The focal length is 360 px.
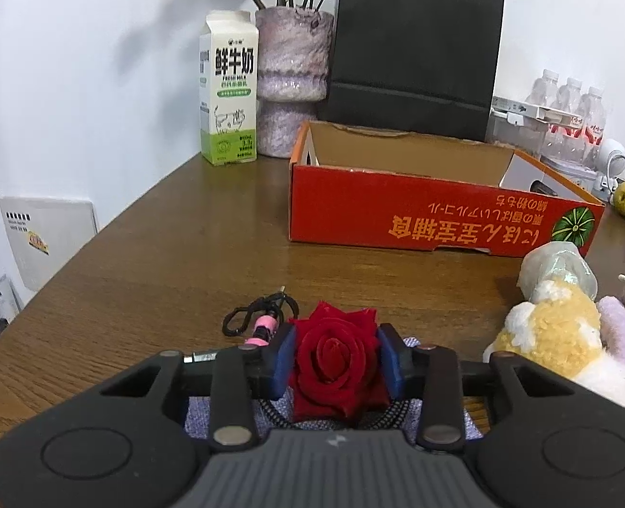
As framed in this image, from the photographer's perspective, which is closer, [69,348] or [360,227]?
[69,348]

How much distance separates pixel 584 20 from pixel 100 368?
0.90 m

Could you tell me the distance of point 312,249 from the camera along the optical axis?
12.13 inches

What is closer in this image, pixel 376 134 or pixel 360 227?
pixel 360 227

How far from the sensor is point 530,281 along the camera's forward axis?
22.2 centimetres

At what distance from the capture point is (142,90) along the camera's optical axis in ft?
2.02

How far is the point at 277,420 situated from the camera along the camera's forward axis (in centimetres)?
14.1

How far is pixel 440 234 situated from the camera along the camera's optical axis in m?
0.30

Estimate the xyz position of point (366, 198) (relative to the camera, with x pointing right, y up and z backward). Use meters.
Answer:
(0.044, 0.045, -0.288)

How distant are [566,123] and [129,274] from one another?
0.64 m

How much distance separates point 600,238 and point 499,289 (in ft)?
0.91

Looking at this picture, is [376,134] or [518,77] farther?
[518,77]

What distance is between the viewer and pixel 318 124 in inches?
18.49

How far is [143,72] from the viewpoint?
59.4cm

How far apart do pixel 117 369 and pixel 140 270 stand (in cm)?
10.6

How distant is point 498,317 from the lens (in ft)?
0.77

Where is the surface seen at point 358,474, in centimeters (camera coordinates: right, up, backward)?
(0.7, -3.6, -5.0)

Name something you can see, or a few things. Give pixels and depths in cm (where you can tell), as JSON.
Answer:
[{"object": "open red carton", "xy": [436, 216], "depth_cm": 29.4}, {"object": "black paper bag", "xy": [417, 53], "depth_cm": 45.5}, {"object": "wooden table", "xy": [172, 254], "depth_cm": 28.9}, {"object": "red rose", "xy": [335, 372], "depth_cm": 13.9}, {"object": "milk carton", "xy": [228, 91], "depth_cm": 46.0}, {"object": "lilac cloth", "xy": [206, 415]}]
